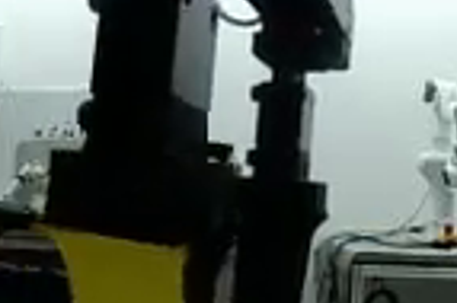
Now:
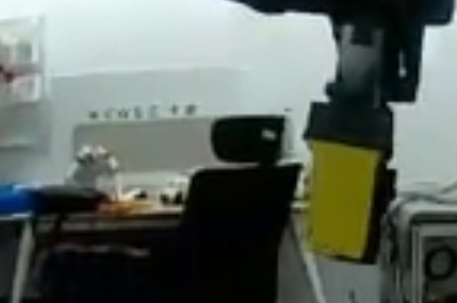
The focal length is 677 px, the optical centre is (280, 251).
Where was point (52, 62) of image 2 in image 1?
[2, 75]
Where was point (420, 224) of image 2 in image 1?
[361, 265]
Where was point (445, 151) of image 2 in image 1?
[392, 194]
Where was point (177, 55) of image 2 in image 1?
hidden
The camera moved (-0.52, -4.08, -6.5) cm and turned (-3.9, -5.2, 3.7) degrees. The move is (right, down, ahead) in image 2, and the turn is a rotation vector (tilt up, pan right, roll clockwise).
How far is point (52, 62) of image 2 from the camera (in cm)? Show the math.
Match in image 1: (2, 75)
Lens distortion: too large to triangulate
Depth by eye ≈ 312.4 cm
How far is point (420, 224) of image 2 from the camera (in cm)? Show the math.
Match in image 1: (361, 265)
Lens distortion: small
With the camera's turn undone = (361, 265) rotated by (3.9, 5.2, -3.7) degrees = (424, 211)
Disparity in y = 211 - 224 = -13 px
Pixels from centre = 211 - 251 = -40 px
Depth = (focal length × move down - pixels from centre × move ahead) / disparity = (677 × (-4.08) - (-40) × (-6.5)) / (-13) = (-2762.16 - 260) / (-13) = -3022.16 / (-13) = 232.5 cm
